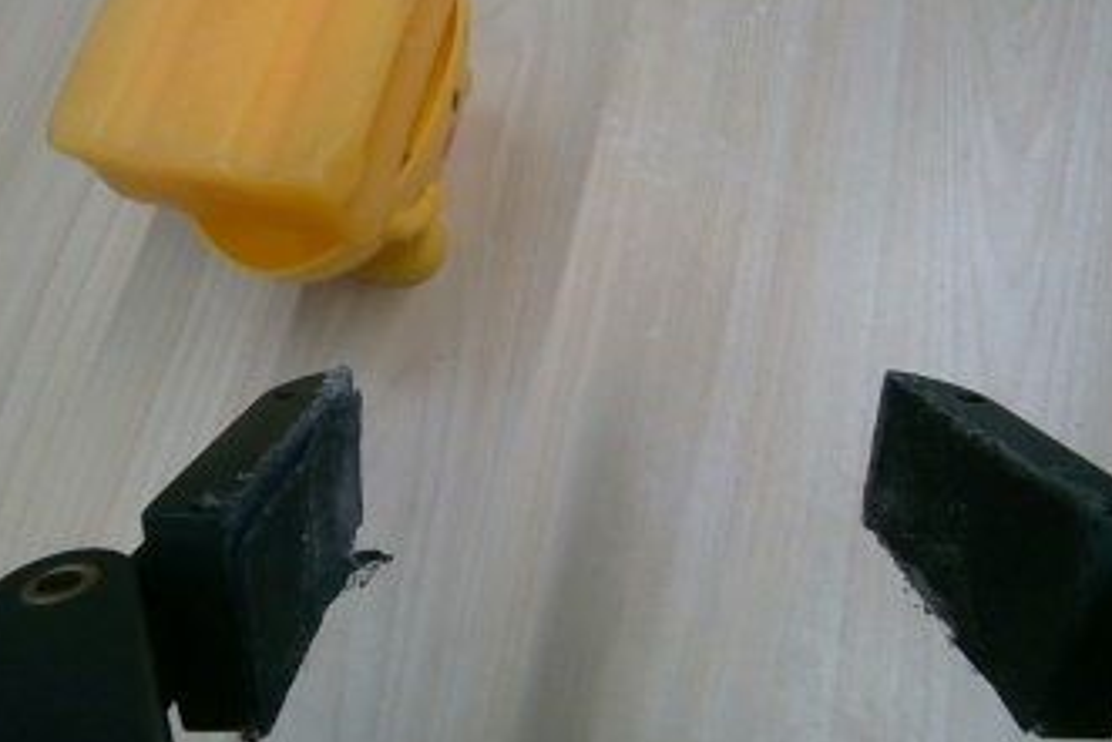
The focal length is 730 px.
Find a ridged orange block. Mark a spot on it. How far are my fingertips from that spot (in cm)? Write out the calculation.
Where the fingertips would meet: at (613, 418), depth ≈ 11.4 cm
Ridged orange block: at (267, 88), depth ≈ 15.3 cm
Forward = object depth − fingertip depth = 15.3 − 11.4 = 3.9 cm
Right of the fingertips ≈ -6.9 cm
Down from the fingertips ≈ -6.7 cm
Distance = √(forward² + right² + down²) = √(3.9² + (-6.9)² + (-6.7)²) = 10.4 cm
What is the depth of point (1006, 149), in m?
0.22
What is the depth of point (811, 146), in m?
0.23
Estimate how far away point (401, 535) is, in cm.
21.0
